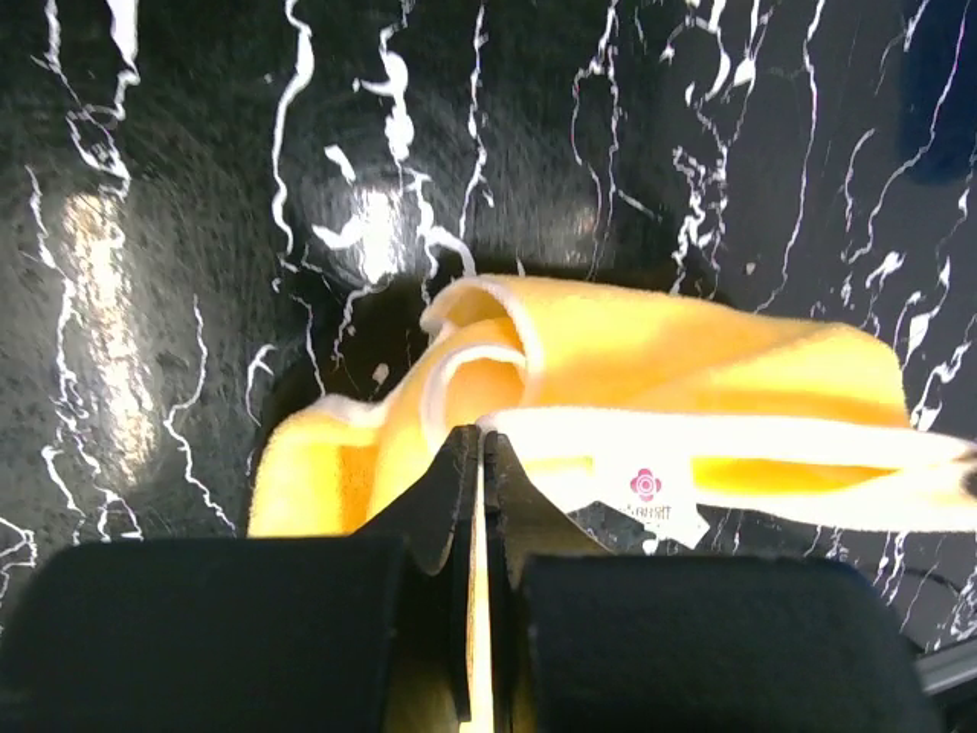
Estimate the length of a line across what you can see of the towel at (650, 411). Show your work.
Physical size ≈ 20.4 cm
Endpoints: (313, 404), (908, 418)
Size in the image = √((908 - 313)² + (418 - 404)²) = 595 px
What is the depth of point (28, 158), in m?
0.15
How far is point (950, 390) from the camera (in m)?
0.32
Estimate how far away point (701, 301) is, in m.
0.21
